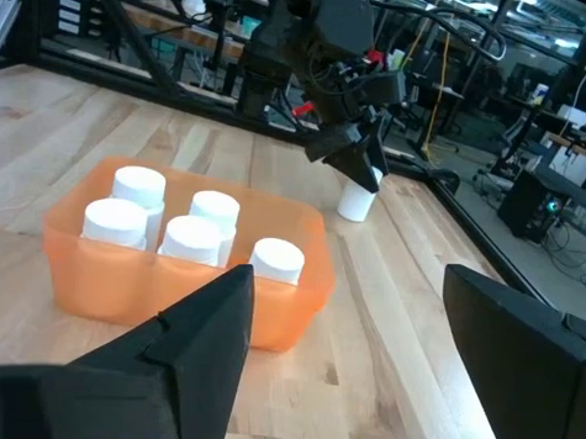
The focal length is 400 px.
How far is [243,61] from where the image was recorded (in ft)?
2.164

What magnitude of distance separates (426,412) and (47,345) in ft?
0.838

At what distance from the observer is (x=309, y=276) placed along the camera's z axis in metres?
0.293

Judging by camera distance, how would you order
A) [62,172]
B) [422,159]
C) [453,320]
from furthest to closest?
[422,159] → [62,172] → [453,320]

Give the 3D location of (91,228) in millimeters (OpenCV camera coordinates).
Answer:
(-119, 6, 246)

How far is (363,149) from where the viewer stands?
45.0cm

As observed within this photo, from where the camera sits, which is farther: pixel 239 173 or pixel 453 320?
pixel 239 173

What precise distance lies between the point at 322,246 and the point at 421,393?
136 millimetres

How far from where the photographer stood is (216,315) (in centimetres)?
7.7

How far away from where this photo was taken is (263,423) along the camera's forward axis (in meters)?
0.245

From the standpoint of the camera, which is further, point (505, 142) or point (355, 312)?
point (505, 142)

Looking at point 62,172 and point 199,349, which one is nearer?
point 199,349

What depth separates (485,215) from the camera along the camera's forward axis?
10.977 ft

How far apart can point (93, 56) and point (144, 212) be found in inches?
23.19

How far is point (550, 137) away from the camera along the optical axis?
129.34 inches

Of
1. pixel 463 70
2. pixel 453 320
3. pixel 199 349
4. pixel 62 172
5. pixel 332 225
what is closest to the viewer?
pixel 199 349

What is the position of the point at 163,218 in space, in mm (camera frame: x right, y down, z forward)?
(-110, 0, 353)

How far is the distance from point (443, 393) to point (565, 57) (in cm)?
474.7

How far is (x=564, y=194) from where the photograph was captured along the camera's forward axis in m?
3.008

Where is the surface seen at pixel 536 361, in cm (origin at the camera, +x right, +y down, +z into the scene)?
(4.2, 2.5, 6.7)

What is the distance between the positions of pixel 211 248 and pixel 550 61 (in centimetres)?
452.2

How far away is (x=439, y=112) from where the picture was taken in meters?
3.925
